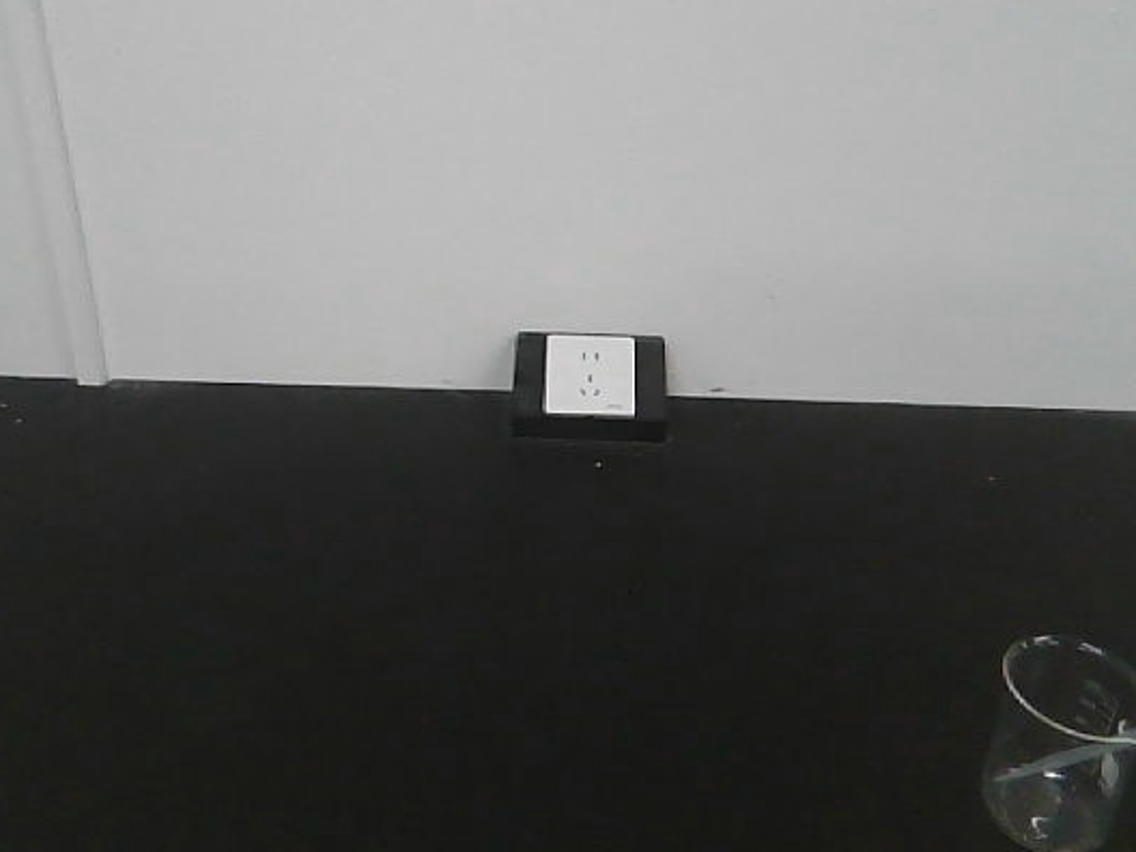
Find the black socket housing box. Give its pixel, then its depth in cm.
(569, 388), 99.8 cm
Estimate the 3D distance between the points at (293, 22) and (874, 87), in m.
0.52
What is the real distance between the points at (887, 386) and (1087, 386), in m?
0.19
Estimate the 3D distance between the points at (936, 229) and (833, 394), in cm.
18.9
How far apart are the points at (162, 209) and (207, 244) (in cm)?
5.3
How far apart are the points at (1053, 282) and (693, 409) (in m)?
0.36
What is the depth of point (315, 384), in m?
1.08
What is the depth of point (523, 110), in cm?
96.1
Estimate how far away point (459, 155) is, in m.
0.98
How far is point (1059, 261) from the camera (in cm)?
99.6
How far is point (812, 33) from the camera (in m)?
0.92
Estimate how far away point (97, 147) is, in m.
1.01
